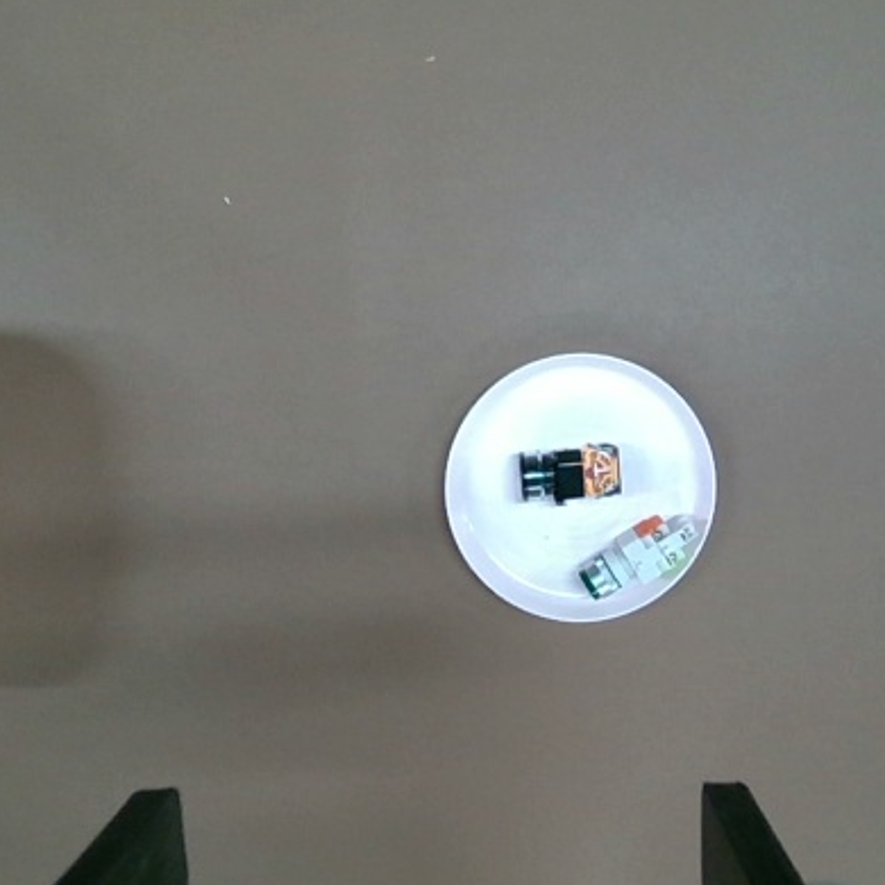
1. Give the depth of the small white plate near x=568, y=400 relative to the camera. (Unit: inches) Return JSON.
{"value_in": 23.9}
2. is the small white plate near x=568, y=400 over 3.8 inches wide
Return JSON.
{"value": true}
